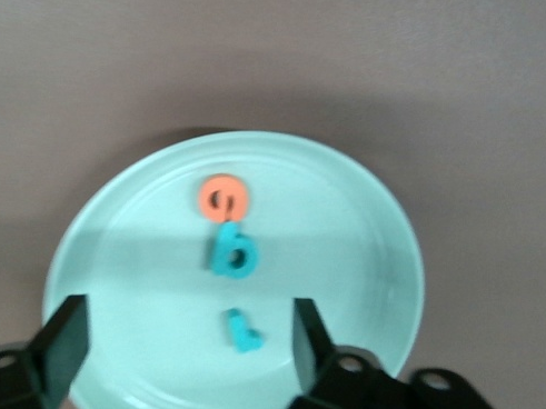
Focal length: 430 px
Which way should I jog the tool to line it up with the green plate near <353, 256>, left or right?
Right, that's it.

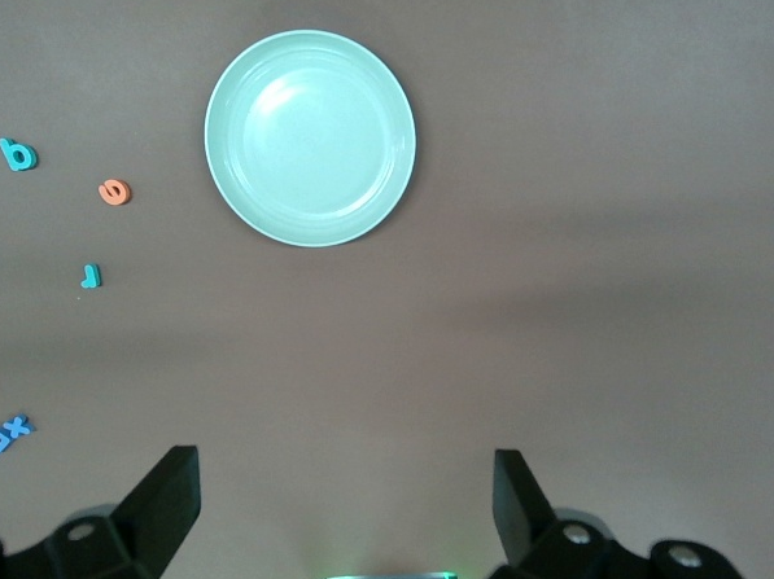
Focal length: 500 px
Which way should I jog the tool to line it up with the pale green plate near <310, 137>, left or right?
Left, that's it.

